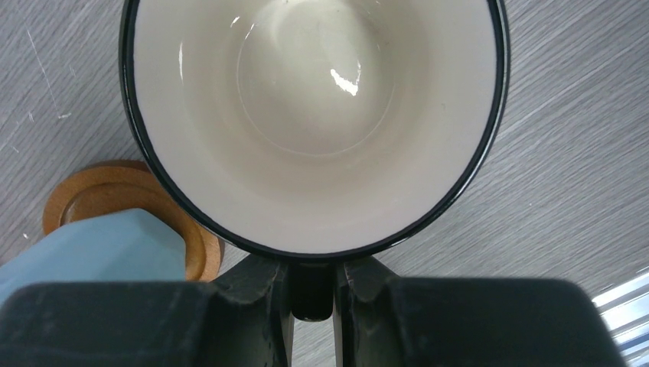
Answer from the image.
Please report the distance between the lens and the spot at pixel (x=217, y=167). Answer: 10.2 centimeters
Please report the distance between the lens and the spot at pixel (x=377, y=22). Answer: 14.4 centimeters
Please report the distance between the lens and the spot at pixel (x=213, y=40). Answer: 11.5 centimeters
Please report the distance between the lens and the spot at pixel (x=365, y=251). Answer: 9.1 centimeters
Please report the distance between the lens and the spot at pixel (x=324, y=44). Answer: 15.0 centimeters
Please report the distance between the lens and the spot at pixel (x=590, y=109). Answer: 18.2 centimeters
